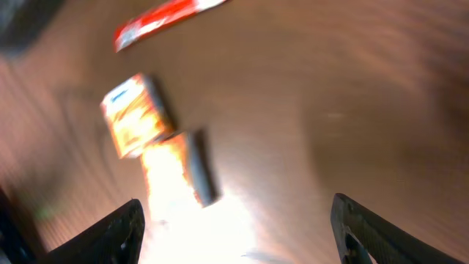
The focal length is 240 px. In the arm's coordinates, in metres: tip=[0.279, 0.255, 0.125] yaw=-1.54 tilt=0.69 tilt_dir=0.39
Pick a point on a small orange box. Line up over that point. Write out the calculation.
Small orange box: at (134, 113)
Spot straight below the gripper: (273, 197)
Offset right in the image: about -0.140 m
Offset up in the image: about 0.084 m
Image right, in the arm's axes = (cos(yaw), sin(yaw)) = (cos(-1.54), sin(-1.54)) = (0.031, -1.000)
Image up, in the arm's axes = (-sin(yaw), cos(yaw)) = (1.000, 0.031)
Move = offset right * image right + offset up * image up = -0.140 * (0.031, -1.000) + 0.084 * (1.000, 0.031) = (0.080, 0.143) m
New position = tip + move = (0.279, 0.255) + (0.080, 0.143) = (0.359, 0.398) m
Distance to move = sqrt(0.080^2 + 0.143^2) = 0.164 m
Lined up before moving (within 0.02 m)? 0.164 >= 0.02, so no
